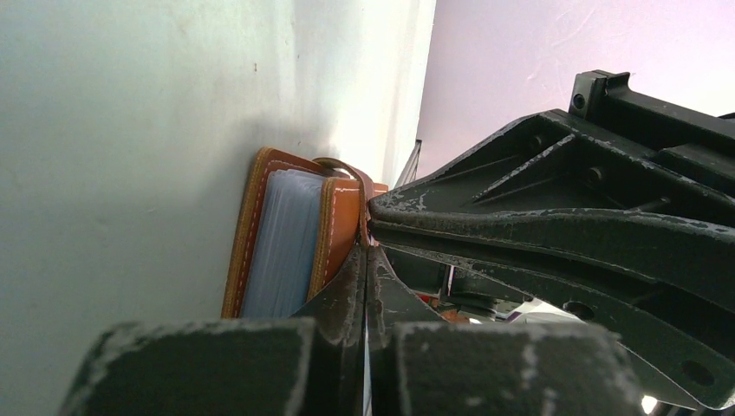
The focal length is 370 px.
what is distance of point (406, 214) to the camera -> Its depth is about 13.8 centimeters.
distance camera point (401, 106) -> Somewhere near 39.1 centimeters.
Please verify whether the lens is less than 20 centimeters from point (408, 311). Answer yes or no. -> Yes.
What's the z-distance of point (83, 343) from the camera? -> About 6.5 centimeters.
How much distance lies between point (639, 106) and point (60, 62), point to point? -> About 16.0 centimeters, straight-line.
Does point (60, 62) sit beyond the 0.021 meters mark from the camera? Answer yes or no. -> Yes.
